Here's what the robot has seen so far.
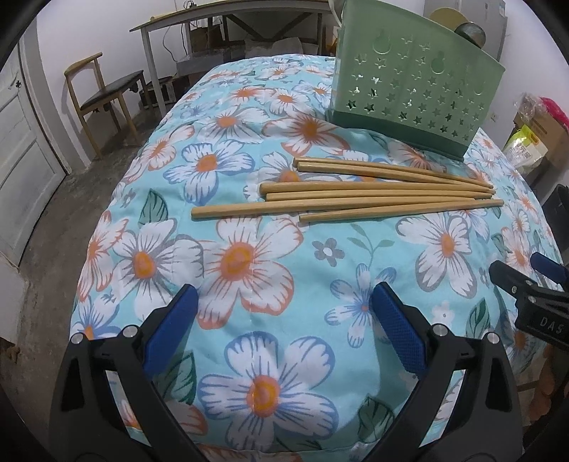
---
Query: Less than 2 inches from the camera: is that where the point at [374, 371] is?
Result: no
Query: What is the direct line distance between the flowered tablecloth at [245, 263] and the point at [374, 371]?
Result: 3.4 inches
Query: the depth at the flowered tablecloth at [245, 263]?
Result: 4.4 inches
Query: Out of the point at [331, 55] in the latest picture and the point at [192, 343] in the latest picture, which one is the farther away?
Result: the point at [331, 55] in the latest picture
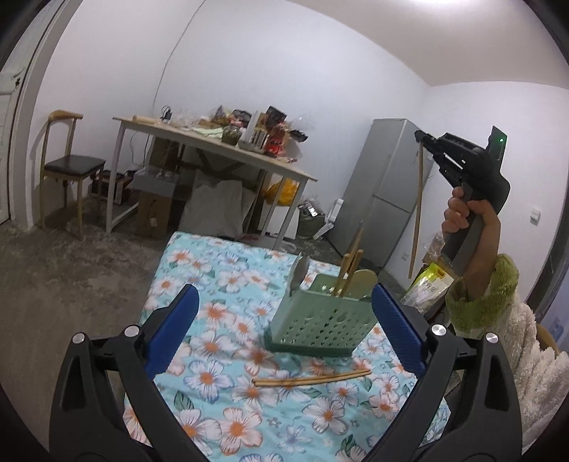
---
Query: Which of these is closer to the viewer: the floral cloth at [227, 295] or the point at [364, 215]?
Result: the floral cloth at [227, 295]
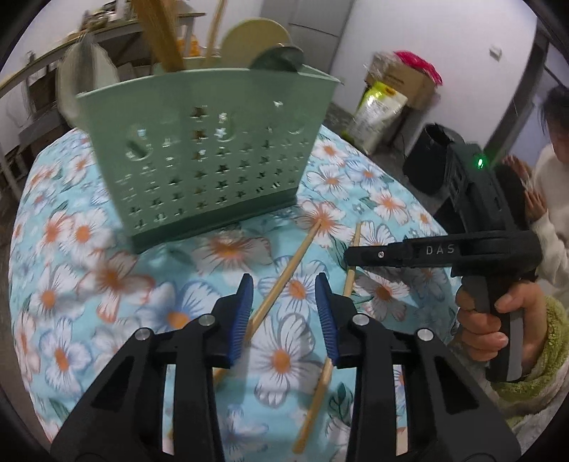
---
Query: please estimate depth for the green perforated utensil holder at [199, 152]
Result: 5.3 inches
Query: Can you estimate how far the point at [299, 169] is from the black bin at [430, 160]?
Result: 54.0 inches
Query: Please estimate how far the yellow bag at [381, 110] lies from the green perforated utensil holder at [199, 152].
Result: 58.0 inches
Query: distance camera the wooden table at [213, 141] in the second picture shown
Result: 39.6 inches
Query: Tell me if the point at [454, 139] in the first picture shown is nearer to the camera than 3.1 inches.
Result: no
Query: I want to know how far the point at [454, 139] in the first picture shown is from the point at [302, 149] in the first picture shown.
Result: 7.3 inches
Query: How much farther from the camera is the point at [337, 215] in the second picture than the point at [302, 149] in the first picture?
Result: 93.6 inches
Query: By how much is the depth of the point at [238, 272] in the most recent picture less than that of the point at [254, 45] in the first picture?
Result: 36.2 inches
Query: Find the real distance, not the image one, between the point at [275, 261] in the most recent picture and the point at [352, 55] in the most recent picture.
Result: 91.4 inches
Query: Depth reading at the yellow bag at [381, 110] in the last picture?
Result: 47.8 inches
